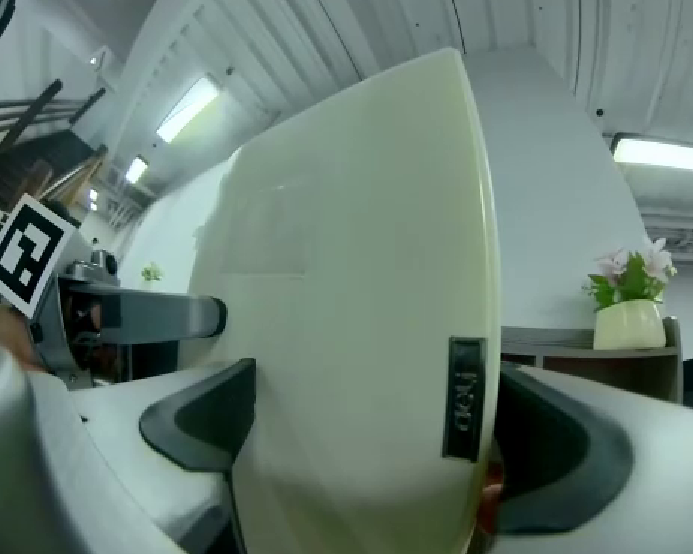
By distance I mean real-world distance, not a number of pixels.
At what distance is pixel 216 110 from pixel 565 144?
7.886 feet

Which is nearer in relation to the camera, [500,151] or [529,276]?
[529,276]

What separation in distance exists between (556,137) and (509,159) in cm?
19.2

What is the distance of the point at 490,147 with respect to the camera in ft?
1.822

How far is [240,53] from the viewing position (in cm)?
107.4

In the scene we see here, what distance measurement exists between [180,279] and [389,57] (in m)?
1.808

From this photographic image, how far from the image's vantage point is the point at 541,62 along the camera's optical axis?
1.786 ft

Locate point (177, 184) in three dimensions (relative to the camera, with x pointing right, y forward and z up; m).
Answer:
(-2.161, 2.377, 1.080)

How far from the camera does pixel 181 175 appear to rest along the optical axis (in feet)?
8.202

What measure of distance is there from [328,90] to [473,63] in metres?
0.981

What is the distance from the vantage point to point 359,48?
2.791ft

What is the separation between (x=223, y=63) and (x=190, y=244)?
4.503 feet

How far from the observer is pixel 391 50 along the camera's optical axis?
942mm

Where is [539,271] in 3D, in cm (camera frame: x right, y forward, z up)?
(41.7, 39.2, -0.1)

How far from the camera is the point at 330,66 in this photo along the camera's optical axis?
1.111 meters

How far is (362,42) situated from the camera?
815 millimetres

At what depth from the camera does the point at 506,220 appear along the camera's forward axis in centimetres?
46.9

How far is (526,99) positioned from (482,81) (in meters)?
0.261

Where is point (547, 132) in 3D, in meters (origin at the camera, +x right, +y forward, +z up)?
(0.630, 0.459, 0.441)

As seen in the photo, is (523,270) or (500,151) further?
(500,151)
